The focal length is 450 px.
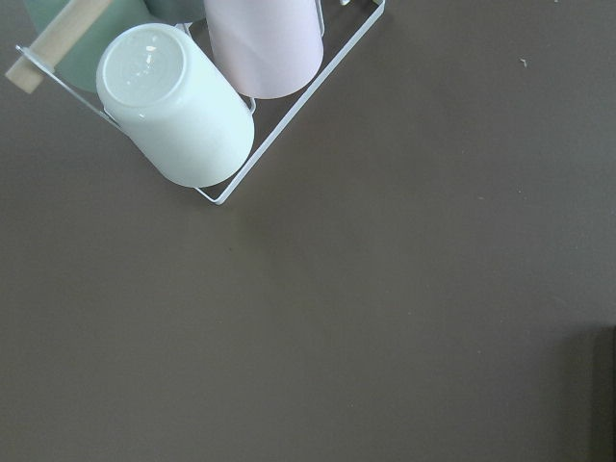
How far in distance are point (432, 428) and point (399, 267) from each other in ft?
0.430

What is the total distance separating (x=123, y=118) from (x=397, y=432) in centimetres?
30.4

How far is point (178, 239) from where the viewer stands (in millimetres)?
388

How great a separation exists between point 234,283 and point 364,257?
0.368 feet

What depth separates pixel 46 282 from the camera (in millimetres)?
392

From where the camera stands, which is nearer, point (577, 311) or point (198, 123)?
point (198, 123)

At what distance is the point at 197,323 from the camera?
0.379 m

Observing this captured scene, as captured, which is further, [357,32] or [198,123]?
[357,32]

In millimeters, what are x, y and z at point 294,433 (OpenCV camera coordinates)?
(-12, 163, 364)

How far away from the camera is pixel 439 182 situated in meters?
0.378

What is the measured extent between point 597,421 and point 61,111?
52.4 centimetres

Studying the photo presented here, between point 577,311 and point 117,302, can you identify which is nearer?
point 577,311

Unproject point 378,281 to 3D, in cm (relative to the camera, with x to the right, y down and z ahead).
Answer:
(5.9, 4.0, 37.3)

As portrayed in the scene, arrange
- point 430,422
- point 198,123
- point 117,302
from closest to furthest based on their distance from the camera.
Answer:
point 198,123, point 430,422, point 117,302

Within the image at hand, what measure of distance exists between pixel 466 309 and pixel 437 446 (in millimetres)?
111

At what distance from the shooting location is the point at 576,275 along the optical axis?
1.186 ft

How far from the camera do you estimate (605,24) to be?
38.3 centimetres

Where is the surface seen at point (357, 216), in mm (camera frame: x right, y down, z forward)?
(42, -15, 380)

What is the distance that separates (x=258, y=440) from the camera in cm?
36.6

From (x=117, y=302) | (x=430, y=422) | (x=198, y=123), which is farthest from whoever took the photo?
(x=117, y=302)

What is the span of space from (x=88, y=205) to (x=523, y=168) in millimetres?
377

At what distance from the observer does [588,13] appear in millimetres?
385

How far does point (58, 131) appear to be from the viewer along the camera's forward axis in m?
0.407
